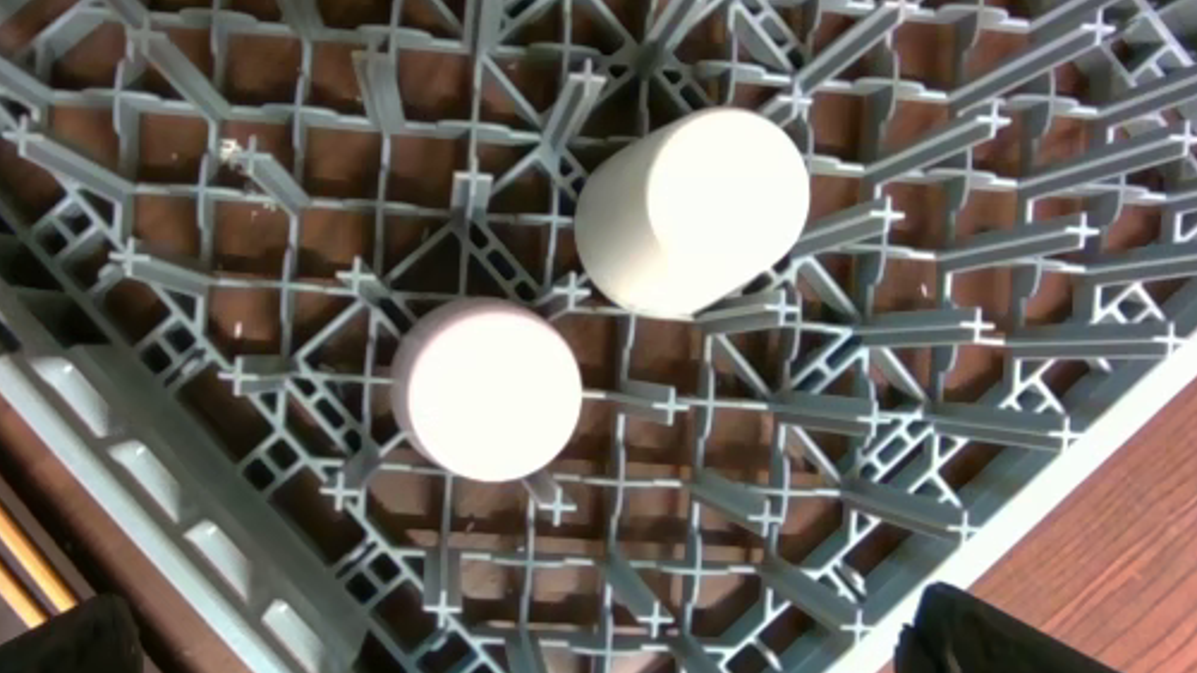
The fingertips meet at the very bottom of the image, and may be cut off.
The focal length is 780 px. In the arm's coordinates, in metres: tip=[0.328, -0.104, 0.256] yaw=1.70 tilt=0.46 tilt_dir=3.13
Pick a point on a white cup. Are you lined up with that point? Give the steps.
White cup: pixel (693, 202)
Where the gripper would land: (469, 468)
Gap right in the picture ~ 0.071 m
Gap up in the picture ~ 0.097 m
Picture right, in the arm's axes = (cos(yaw), sin(yaw)) = (cos(1.70), sin(1.70)) = (-0.129, 0.992)
Picture up, in the arm's axes = (-sin(yaw), cos(yaw)) = (-0.992, -0.129)
Move = gap right * picture right + gap up * picture up = 0.071 * (-0.129, 0.992) + 0.097 * (-0.992, -0.129) = (-0.105, 0.058) m
Goal = tip + move = (0.328, -0.104) + (-0.105, 0.058) = (0.223, -0.046) m
Length of the move = sqrt((-0.105)**2 + 0.058**2) = 0.120 m
Lined up (within 0.02 m)? 0.120 >= 0.02, so no
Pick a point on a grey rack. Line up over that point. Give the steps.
Grey rack: pixel (65, 185)
Where the gripper would land: (469, 468)
Gap right in the picture ~ -0.175 m
Gap up in the picture ~ 0.122 m
Picture right, in the arm's axes = (cos(yaw), sin(yaw)) = (cos(1.70), sin(1.70)) = (-0.129, 0.992)
Picture up, in the arm's axes = (-sin(yaw), cos(yaw)) = (-0.992, -0.129)
Move = gap right * picture right + gap up * picture up = -0.175 * (-0.129, 0.992) + 0.122 * (-0.992, -0.129) = (-0.098, -0.189) m
Goal = tip + move = (0.328, -0.104) + (-0.098, -0.189) = (0.230, -0.293) m
Length of the move = sqrt((-0.098)**2 + (-0.189)**2) = 0.213 m
Lined up before the move (within 0.02 m)? 0.213 >= 0.02, so no
